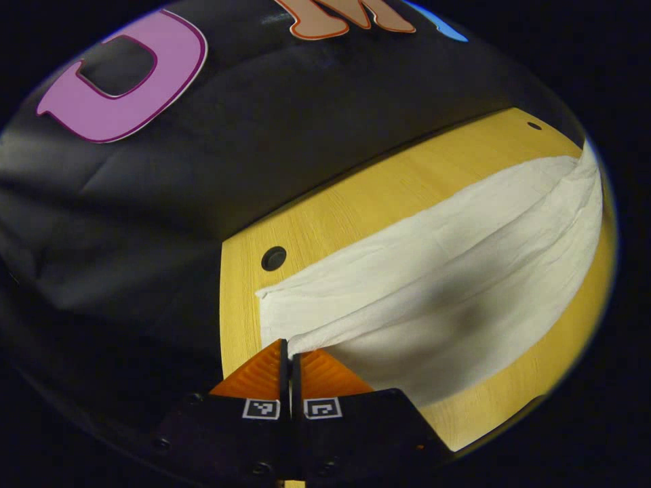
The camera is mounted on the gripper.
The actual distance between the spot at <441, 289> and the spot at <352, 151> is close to 289 millimeters.
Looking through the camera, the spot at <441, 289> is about 178 millimeters away.
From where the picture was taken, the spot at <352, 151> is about 346 millimeters away.
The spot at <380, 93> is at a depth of 233 millimeters.
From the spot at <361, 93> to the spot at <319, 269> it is 289 millimeters.
